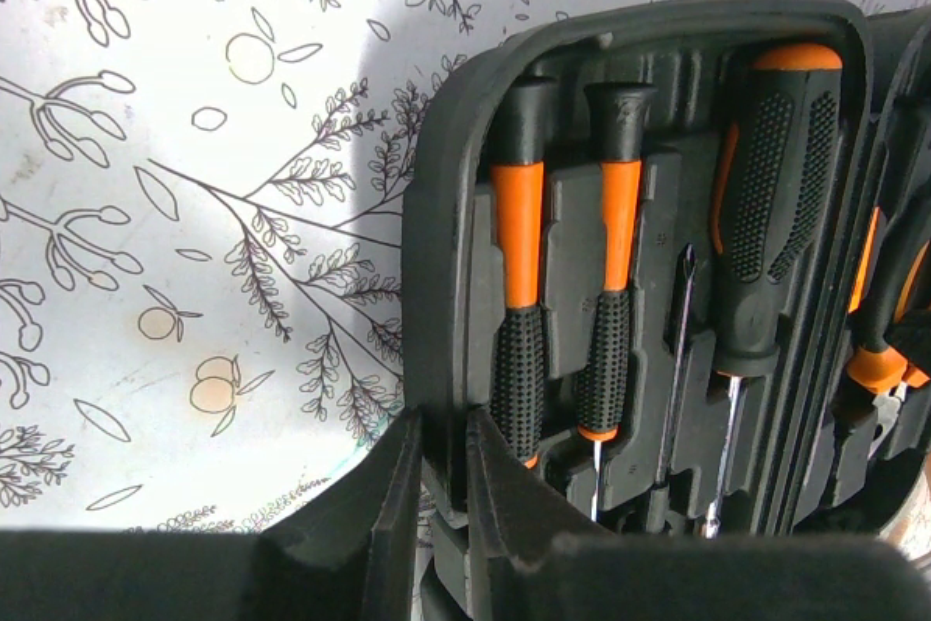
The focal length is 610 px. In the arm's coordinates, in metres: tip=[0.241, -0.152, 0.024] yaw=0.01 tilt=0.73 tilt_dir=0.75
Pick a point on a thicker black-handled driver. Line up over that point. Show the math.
Thicker black-handled driver: pixel (517, 137)
Spot straight below the gripper: (409, 395)
Gap right in the image ≈ 0.012 m
Gap up in the image ≈ 0.067 m
Image right, in the arm's axes = (cos(yaw), sin(yaw)) = (cos(0.01), sin(0.01)) = (1.000, 0.010)
Image up, in the arm's axes = (-sin(yaw), cos(yaw)) = (-0.010, 1.000)
Move = gap right * image right + gap up * image up = 0.012 * (1.000, 0.010) + 0.067 * (-0.010, 1.000) = (0.011, 0.067) m
New position = tip + move = (0.241, -0.152) + (0.011, 0.067) = (0.252, -0.085) m
Length of the move = sqrt(0.011^2 + 0.067^2) = 0.068 m
Already lined up (within 0.02 m)? 0.068 >= 0.02, so no
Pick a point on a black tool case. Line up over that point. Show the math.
Black tool case: pixel (804, 475)
Spot straight below the gripper: (409, 395)
Gap right in the image ≈ 0.166 m
Gap up in the image ≈ -0.073 m
Image right, in the arm's axes = (cos(yaw), sin(yaw)) = (cos(0.01), sin(0.01)) = (1.000, 0.010)
Image up, in the arm's axes = (-sin(yaw), cos(yaw)) = (-0.010, 1.000)
Move = gap right * image right + gap up * image up = 0.166 * (1.000, 0.010) + (-0.073) * (-0.010, 1.000) = (0.167, -0.071) m
New position = tip + move = (0.241, -0.152) + (0.167, -0.071) = (0.408, -0.223) m
Length of the move = sqrt(0.167^2 + (-0.071)^2) = 0.181 m
Already lined up (within 0.02 m)? 0.181 >= 0.02, so no
